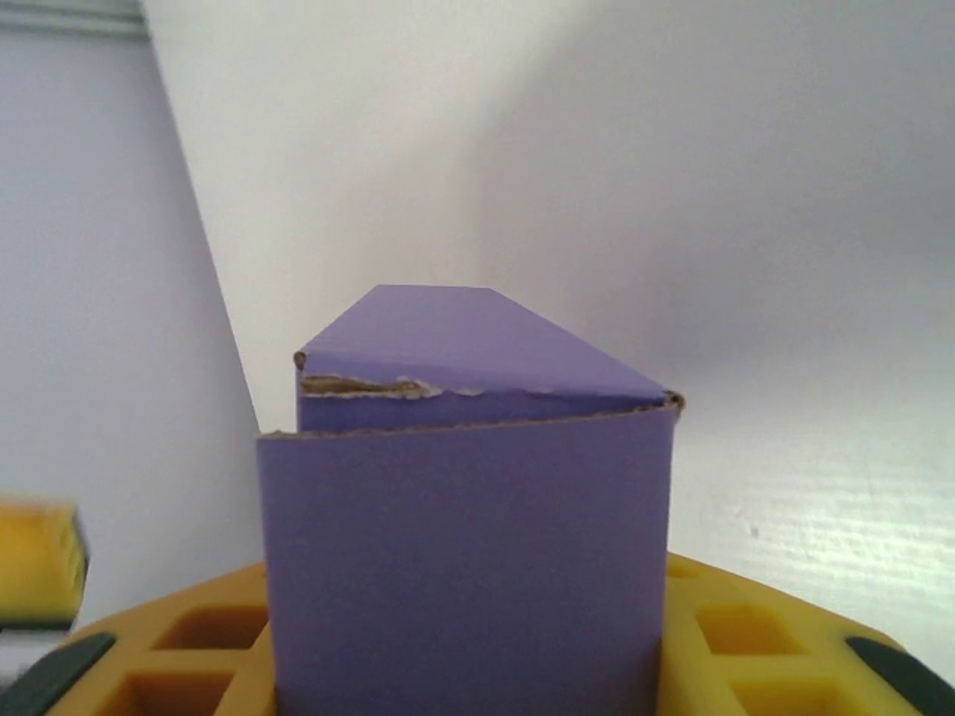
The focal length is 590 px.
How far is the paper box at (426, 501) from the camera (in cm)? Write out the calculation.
True size ≈ 4.0 cm
Edge pixels: (263, 501), (667, 501)
Size in pixels = 667 - 263 = 404 px
Depth = focal length · true size / size in pixels = 590 · 4.0 / 404 = 5.8 cm
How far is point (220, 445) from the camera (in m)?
0.712
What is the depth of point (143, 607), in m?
0.071
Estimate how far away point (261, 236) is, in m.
0.520
